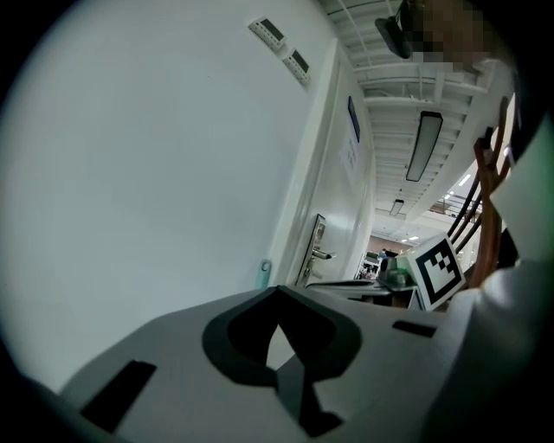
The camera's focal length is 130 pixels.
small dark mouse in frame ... False
